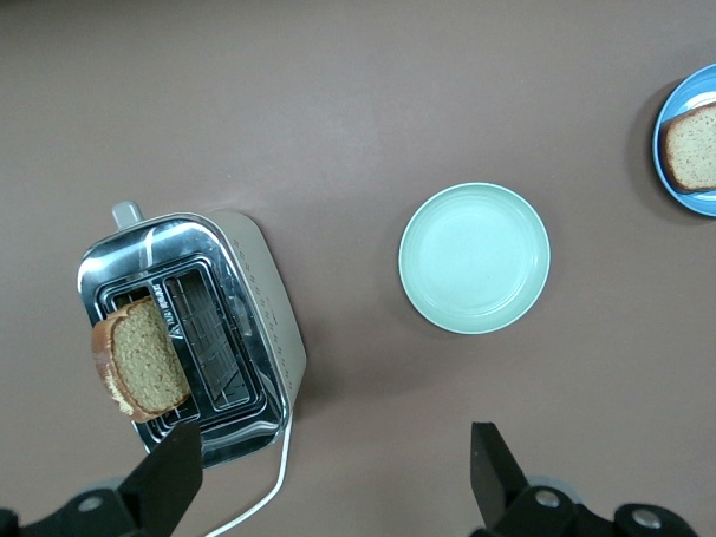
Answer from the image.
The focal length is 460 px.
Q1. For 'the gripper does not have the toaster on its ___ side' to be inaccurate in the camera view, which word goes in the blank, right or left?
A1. left

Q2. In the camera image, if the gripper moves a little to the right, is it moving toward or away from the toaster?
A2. away from

